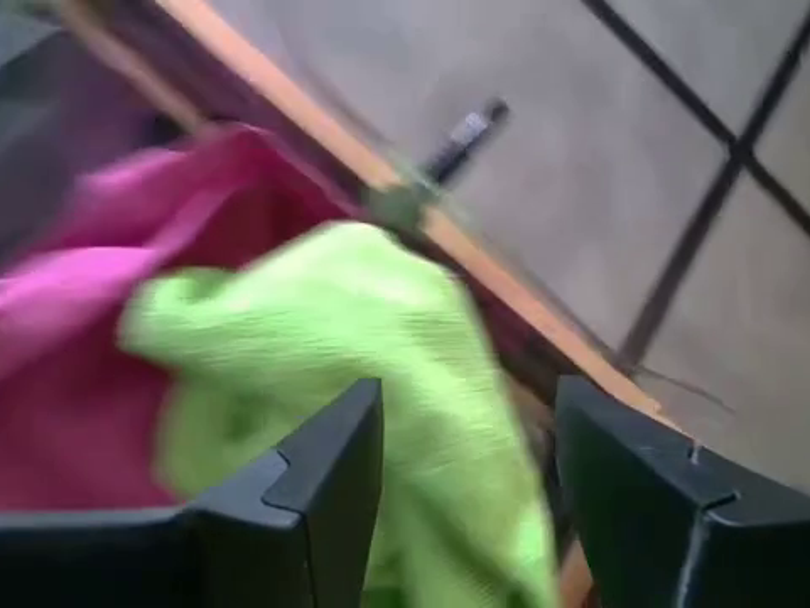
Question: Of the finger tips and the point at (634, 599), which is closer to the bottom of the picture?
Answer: The point at (634, 599)

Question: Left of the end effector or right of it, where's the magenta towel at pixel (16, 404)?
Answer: Left

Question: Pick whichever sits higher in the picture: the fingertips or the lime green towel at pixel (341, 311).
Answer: The lime green towel at pixel (341, 311)

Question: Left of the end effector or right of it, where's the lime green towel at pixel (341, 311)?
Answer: Left

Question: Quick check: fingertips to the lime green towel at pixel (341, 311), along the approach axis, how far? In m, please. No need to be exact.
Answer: 0.06 m

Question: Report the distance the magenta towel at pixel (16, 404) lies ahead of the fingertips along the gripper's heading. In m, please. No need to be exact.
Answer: 0.06 m

